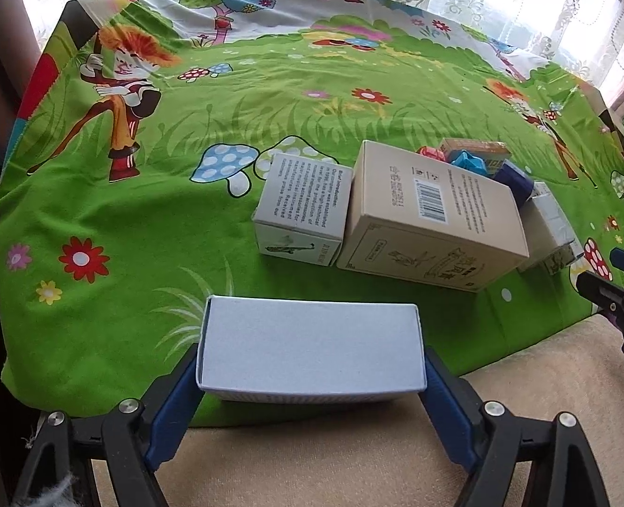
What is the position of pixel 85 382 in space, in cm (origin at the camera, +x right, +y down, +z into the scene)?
(-12.0, 6.6, 10.6)

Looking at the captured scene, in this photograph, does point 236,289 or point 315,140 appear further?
point 315,140

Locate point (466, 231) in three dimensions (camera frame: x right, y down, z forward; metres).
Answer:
(0.070, -0.011, 0.119)

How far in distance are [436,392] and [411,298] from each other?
78 millimetres

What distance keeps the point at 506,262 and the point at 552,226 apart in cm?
6.7

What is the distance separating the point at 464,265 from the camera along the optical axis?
0.134 meters

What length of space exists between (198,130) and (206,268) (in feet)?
0.428

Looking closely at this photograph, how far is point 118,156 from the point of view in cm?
19.0

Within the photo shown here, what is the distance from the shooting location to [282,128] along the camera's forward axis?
0.711 ft

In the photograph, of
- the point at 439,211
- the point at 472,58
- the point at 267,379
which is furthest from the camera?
the point at 472,58

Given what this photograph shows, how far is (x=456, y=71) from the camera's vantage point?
14.51 inches

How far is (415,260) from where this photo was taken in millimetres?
139

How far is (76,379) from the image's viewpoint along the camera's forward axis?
10.5 centimetres

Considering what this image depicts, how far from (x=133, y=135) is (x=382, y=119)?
22.6 centimetres

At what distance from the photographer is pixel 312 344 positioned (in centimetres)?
9.6

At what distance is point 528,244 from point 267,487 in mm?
211

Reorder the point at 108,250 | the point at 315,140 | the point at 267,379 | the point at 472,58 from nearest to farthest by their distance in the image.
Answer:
the point at 267,379
the point at 108,250
the point at 315,140
the point at 472,58

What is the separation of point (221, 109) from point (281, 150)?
0.084 metres

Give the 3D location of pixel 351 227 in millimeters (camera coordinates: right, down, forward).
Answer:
(18, -12, 129)

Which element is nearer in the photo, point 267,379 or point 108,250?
point 267,379

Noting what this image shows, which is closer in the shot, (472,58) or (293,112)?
(293,112)

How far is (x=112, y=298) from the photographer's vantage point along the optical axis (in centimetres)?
13.6

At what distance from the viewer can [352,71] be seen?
0.294 metres
